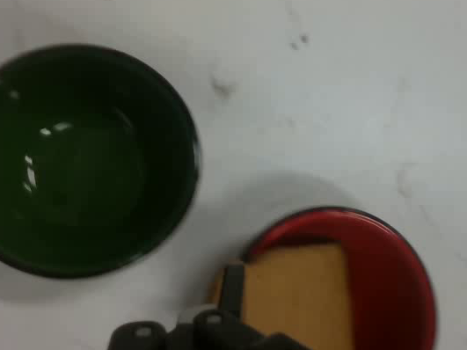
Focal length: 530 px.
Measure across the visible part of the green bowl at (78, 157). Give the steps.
Real size ≈ 14.4 cm
Opposite edges: (95, 46), (95, 276)
Size in pixels = 276 - 46 = 230 px
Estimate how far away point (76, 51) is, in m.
0.334
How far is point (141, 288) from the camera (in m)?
0.379
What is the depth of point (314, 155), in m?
0.421
